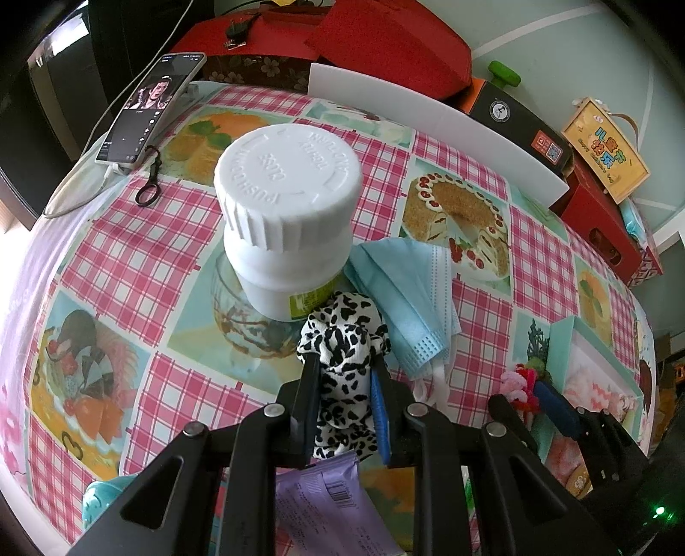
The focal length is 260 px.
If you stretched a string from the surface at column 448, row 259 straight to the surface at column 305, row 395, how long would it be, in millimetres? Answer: around 130 mm
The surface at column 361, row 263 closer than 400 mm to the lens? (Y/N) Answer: Y
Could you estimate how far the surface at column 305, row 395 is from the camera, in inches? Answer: around 3.4 in
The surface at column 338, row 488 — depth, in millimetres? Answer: around 109 mm
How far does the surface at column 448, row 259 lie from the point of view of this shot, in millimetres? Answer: around 166 mm
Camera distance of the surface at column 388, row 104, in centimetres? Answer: around 26.9 cm
